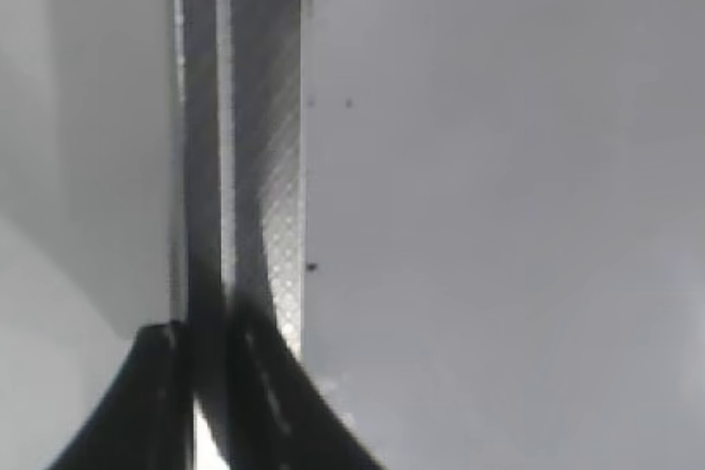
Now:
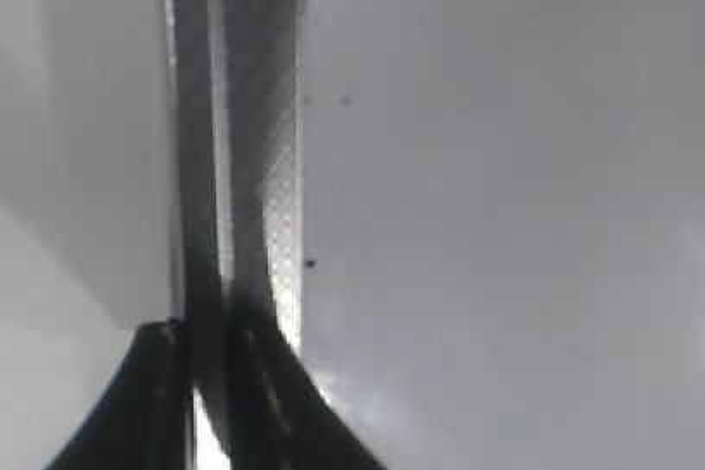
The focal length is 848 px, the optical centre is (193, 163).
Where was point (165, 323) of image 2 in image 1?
on the gripper
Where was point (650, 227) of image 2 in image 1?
[641, 285]
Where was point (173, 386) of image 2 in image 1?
on the gripper
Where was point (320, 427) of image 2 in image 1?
on the gripper
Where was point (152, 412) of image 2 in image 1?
on the gripper
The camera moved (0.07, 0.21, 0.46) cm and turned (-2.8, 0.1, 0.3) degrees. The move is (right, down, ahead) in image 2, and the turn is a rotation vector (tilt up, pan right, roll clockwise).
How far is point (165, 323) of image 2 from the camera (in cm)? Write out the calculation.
Match in image 1: it moves with the camera, so can't triangulate
Depth by eye ~ 11.8 cm
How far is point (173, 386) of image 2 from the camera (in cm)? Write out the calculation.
Match in image 1: it moves with the camera, so can't triangulate
Depth by eye ~ 9.8 cm
